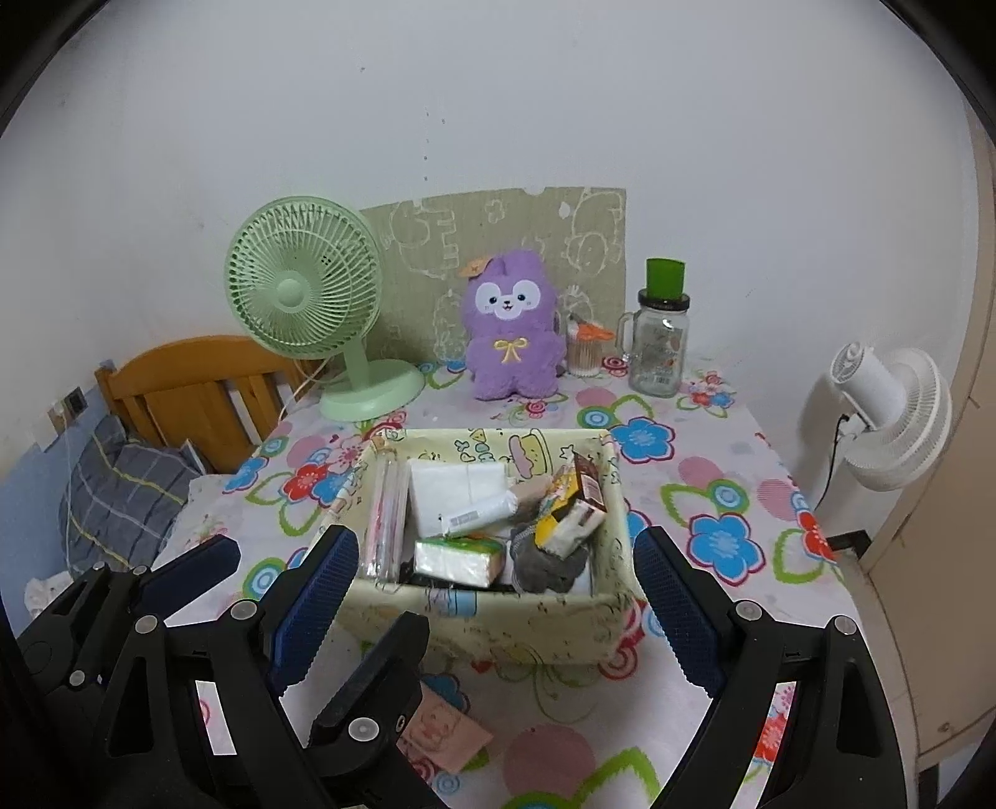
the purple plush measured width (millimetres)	123
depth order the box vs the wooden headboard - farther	wooden headboard
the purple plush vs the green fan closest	green fan
